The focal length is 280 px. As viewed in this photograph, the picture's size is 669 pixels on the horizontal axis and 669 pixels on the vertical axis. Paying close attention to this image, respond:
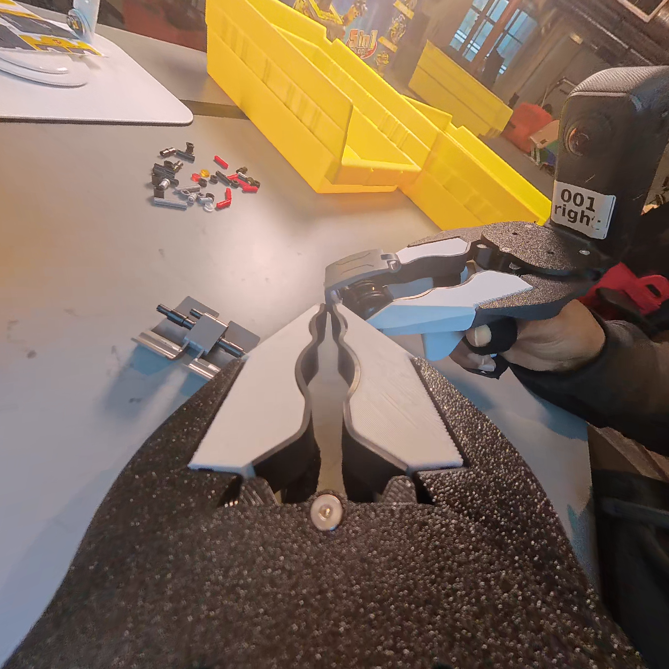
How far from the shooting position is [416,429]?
72 millimetres

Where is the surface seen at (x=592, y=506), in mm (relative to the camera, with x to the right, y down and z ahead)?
(236, 158, 257)

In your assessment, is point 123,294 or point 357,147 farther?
point 357,147

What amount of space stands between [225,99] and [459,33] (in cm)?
574.4

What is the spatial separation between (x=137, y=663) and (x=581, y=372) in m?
0.292

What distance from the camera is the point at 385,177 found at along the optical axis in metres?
0.386

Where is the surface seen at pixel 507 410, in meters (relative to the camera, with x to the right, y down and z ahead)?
(0.174, 0.077, 0.282)

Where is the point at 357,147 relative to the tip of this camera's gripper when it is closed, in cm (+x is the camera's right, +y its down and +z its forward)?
(3.9, -31.0, 33.3)

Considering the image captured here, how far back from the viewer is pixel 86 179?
207 mm

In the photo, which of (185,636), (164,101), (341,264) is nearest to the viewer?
(185,636)

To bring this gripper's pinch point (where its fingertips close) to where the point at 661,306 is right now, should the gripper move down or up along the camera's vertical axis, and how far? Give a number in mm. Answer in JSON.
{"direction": "up", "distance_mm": 76}

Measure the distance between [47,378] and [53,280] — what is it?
62 millimetres

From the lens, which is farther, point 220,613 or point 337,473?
point 337,473

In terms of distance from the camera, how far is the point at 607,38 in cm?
411.5

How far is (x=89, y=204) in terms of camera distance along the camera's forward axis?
0.198 m

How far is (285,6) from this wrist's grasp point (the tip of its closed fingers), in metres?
0.526

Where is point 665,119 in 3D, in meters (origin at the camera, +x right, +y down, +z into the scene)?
(0.154, -0.100, 0.130)

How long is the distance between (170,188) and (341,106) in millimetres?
183

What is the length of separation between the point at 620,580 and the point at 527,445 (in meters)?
0.098

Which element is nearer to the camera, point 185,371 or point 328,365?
point 185,371

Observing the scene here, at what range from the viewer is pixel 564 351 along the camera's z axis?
0.205 meters

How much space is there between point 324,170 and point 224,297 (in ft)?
0.711

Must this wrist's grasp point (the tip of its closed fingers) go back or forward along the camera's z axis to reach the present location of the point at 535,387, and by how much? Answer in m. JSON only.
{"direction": "forward", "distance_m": 0.160}

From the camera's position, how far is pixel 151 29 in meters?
1.652

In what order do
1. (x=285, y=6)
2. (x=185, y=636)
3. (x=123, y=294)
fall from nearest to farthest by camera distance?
1. (x=185, y=636)
2. (x=123, y=294)
3. (x=285, y=6)

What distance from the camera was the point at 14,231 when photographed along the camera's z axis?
0.164 m

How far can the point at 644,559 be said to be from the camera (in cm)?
18.7
